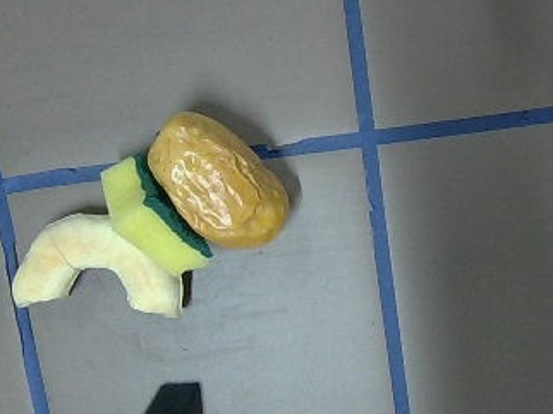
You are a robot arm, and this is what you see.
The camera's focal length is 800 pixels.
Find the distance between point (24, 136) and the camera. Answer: about 53.2 centimeters
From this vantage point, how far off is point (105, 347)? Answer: about 55.0 centimeters
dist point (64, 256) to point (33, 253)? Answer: about 2.1 centimeters
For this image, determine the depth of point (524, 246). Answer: about 49.9 centimeters
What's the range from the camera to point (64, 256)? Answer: about 50.9 centimeters
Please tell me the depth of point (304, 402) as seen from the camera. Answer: about 53.7 centimeters
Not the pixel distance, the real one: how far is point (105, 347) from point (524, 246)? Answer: about 28.2 centimeters
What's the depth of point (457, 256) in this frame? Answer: about 50.7 centimeters
